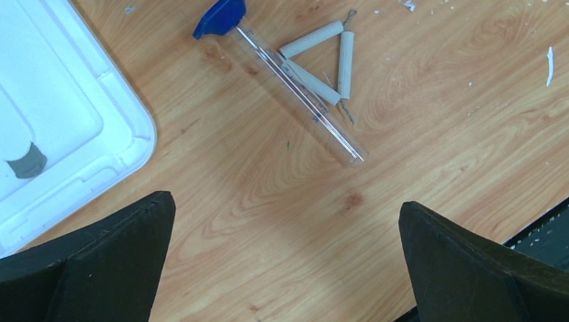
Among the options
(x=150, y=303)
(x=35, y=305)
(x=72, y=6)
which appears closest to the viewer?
(x=35, y=305)

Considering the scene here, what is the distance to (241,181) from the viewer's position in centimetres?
34.2

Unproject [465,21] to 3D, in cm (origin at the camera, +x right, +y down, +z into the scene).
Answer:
(15.5, -11.9, 33.4)

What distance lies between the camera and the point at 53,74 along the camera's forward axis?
0.321 meters

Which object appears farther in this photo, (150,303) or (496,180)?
(496,180)

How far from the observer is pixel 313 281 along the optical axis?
355 millimetres

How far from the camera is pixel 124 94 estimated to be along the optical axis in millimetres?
322

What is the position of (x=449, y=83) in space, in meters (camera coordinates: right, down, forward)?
(0.142, -0.068, 0.339)

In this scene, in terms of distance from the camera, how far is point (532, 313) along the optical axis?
0.068 metres

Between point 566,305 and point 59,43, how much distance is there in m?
0.362

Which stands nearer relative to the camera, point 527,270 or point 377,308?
point 527,270

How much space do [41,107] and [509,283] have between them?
35.5cm

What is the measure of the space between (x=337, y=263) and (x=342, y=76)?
0.537 feet

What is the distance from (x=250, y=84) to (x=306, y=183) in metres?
0.097

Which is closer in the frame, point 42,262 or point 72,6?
point 42,262

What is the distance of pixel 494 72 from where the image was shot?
34.0cm

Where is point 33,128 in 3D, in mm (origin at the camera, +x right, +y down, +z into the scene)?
(-208, -27, 326)

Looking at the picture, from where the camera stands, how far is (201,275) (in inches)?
13.79

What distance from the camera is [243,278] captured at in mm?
352

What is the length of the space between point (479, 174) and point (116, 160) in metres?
0.315

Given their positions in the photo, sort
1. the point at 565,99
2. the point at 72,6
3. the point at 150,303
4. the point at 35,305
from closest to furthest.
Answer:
the point at 35,305, the point at 150,303, the point at 72,6, the point at 565,99

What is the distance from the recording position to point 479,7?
1.092ft

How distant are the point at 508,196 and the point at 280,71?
9.17 inches
